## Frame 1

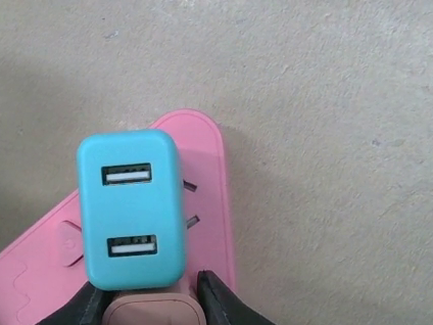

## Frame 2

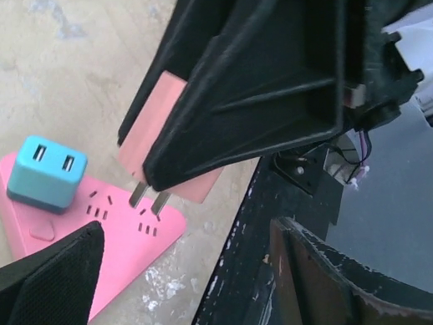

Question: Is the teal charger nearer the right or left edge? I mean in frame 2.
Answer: left

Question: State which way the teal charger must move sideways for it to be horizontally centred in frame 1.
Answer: right

